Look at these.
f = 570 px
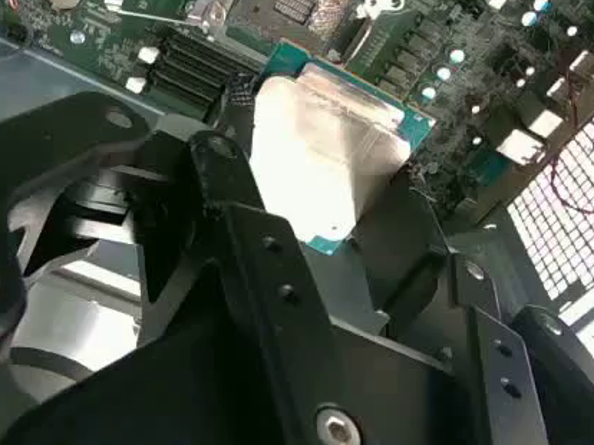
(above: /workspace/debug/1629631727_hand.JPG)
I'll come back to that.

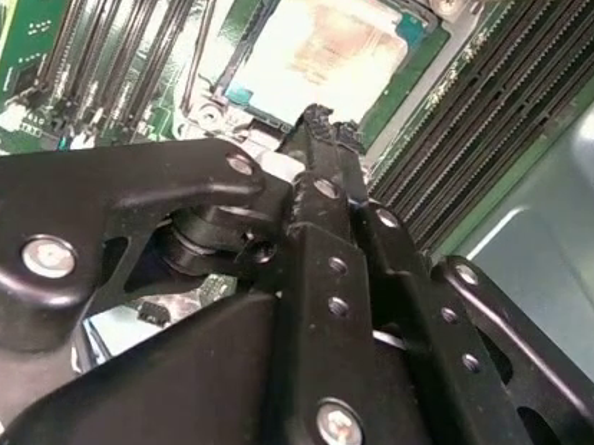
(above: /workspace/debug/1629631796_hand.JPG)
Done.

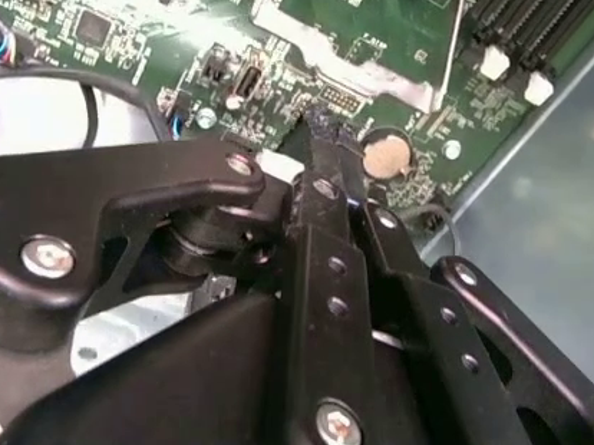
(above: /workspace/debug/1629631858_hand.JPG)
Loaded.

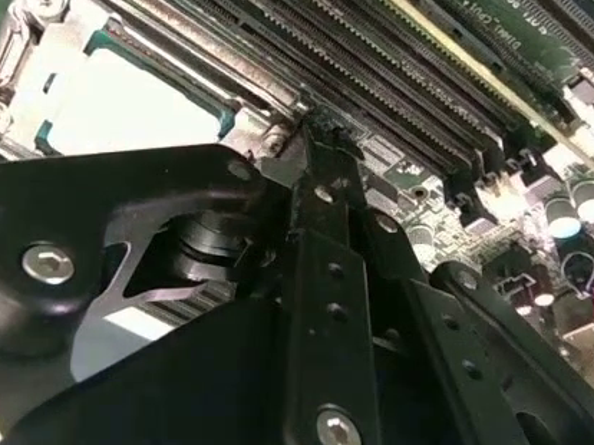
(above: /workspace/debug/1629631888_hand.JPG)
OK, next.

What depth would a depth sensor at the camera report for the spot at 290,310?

81 millimetres.

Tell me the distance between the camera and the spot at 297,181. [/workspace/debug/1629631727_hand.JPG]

148 millimetres.

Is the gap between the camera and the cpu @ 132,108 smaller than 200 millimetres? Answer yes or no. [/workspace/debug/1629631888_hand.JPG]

Yes.

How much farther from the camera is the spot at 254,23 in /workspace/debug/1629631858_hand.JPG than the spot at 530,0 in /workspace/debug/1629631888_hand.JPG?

86 millimetres.

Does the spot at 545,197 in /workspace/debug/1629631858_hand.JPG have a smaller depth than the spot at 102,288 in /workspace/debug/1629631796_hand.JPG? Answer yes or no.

No.

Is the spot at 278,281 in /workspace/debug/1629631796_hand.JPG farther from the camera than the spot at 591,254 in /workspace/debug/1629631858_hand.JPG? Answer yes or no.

No.

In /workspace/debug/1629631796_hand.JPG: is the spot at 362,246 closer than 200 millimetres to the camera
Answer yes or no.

Yes.

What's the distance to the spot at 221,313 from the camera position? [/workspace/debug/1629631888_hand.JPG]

81 millimetres.

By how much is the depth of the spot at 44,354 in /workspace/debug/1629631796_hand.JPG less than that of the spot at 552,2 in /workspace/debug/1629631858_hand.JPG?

128 millimetres.

